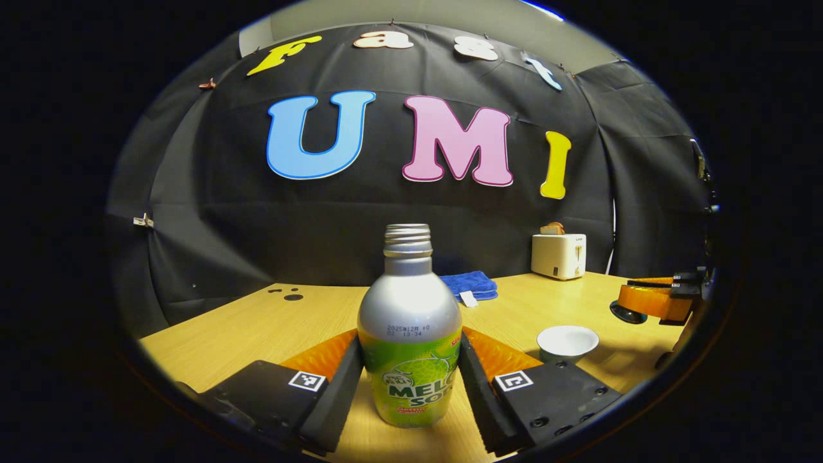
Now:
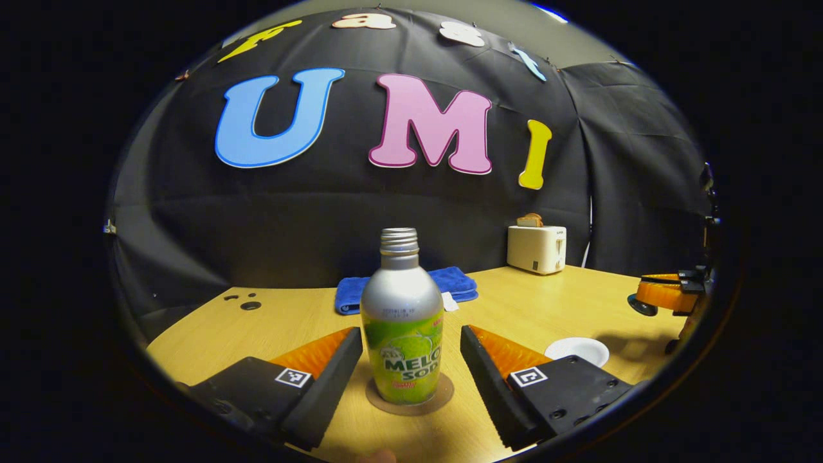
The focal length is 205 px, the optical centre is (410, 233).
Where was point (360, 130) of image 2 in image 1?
[394, 148]
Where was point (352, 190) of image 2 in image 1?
[388, 201]
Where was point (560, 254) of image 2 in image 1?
[580, 260]
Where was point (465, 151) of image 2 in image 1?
[487, 165]
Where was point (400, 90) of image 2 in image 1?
[426, 112]
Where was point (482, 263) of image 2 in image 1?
[507, 269]
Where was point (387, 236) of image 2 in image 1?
moved
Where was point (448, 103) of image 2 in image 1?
[469, 121]
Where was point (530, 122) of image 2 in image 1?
[548, 133]
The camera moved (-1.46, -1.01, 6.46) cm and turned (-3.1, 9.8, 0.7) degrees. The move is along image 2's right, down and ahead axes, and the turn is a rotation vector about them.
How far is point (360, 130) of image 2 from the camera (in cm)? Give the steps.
In image 1: (394, 148)
Lens distortion: too large to triangulate
Estimated depth ≈ 41.7 cm
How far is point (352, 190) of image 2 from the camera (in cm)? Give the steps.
In image 1: (388, 201)
Lens distortion: too large to triangulate
Estimated depth ≈ 45.2 cm
